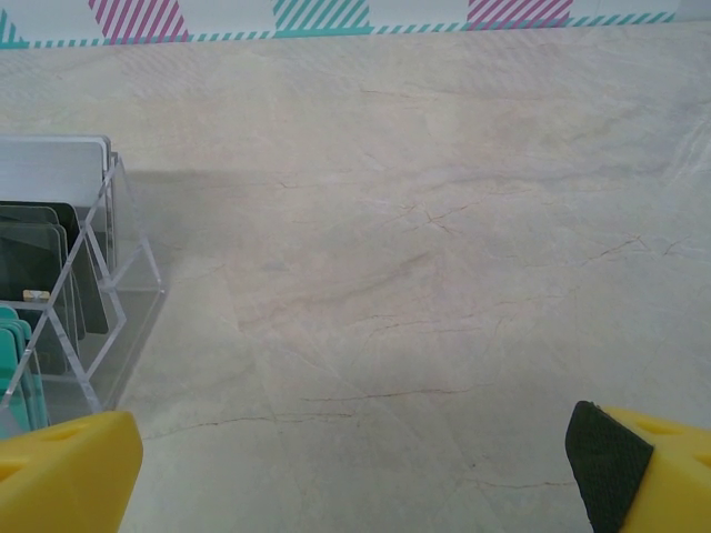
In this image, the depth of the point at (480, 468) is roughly fifteen centimetres.
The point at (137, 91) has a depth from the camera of thirty-three centimetres.
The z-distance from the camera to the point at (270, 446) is sixteen centimetres.
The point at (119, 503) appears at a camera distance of nine centimetres.
